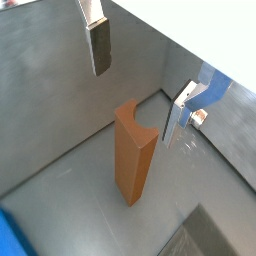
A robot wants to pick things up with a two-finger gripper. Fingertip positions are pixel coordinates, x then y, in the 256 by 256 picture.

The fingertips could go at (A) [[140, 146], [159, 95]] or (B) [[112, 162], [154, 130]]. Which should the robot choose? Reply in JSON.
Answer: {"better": "B", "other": "finger_hits_object"}

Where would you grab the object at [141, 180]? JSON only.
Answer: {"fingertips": [[110, 115], [163, 168]]}

